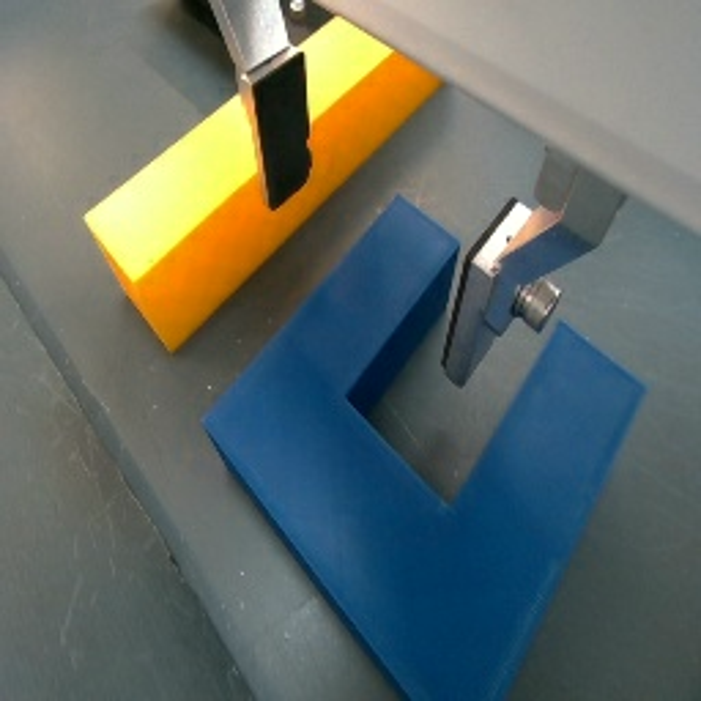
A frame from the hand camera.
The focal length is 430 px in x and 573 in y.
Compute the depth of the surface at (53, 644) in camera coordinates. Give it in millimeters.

~114 millimeters

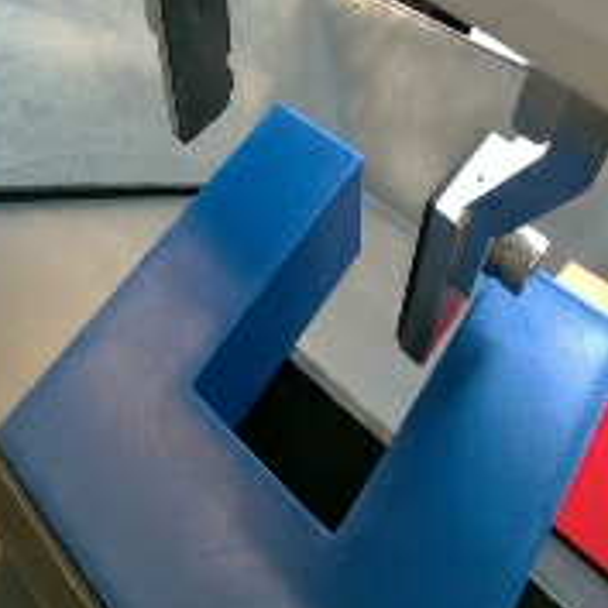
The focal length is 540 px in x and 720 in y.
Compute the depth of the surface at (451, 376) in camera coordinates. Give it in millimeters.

~114 millimeters

